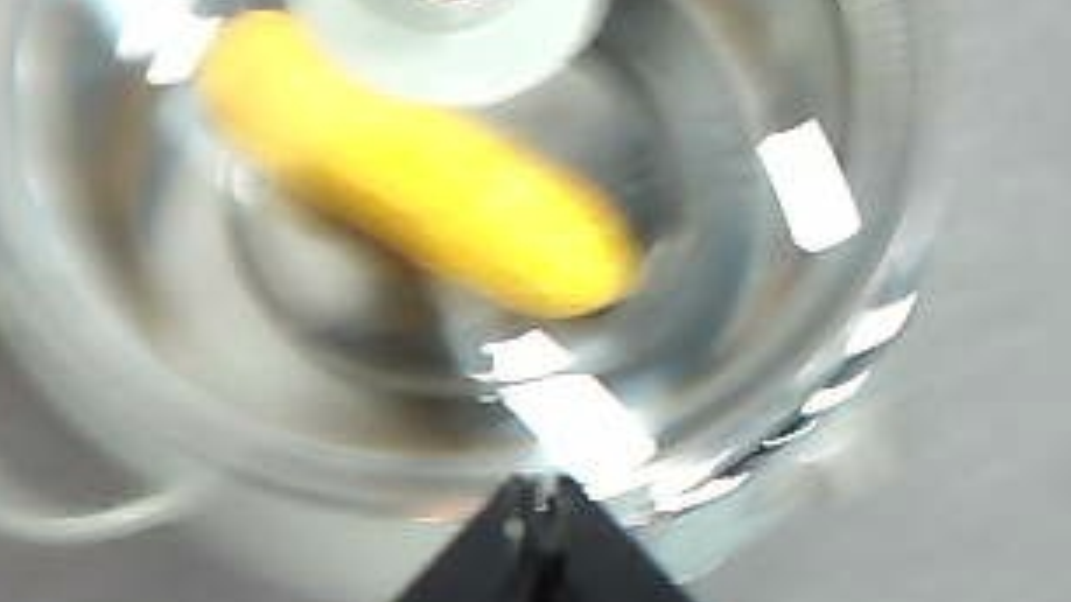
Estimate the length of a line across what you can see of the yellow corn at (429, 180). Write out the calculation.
Physical size ≈ 13.5 cm
Edges: (207, 49), (622, 295)
Size in the image = sqrt((622 - 207)^2 + (295 - 49)^2) = 482 px
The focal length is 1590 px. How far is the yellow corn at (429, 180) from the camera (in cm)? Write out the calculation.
Distance = focal length * physical size / size in the image = 1590 * 13.5 / 482 = 44.5 cm
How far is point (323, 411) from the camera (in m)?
0.444
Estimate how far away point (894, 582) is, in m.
0.481
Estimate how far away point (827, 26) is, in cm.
41.0
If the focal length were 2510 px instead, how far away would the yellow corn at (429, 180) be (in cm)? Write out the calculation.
Distance = focal length * physical size / size in the image = 2510 * 13.5 / 482 = 70.3 cm
